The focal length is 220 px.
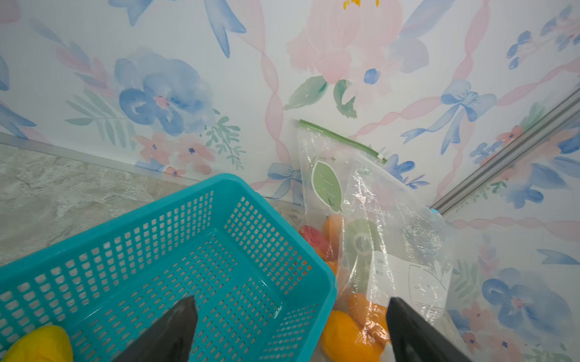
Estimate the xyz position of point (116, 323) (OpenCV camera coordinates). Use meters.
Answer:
(-0.218, 0.168, 0.271)

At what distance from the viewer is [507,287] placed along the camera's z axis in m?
0.531

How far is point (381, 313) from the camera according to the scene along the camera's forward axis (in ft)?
1.070

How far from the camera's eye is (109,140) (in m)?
0.408

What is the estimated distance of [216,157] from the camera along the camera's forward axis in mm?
472

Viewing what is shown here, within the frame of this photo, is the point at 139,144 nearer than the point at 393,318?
No

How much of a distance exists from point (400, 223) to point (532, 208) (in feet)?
1.418

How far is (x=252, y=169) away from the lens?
0.508 metres

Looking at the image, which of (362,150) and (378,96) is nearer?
(378,96)

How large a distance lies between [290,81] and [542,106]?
1.992ft

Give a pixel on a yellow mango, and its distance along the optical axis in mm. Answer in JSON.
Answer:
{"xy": [37, 348], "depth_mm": 205}

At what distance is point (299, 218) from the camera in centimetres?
55.9

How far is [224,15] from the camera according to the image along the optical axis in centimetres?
31.7

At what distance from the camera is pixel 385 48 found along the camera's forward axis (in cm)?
38.0

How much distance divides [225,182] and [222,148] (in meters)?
0.115

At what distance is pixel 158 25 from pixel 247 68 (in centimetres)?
13.0

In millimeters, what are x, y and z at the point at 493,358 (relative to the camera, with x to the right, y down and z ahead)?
(504, 411, 522)

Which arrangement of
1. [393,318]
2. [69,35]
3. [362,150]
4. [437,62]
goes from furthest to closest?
[362,150] → [437,62] → [69,35] → [393,318]
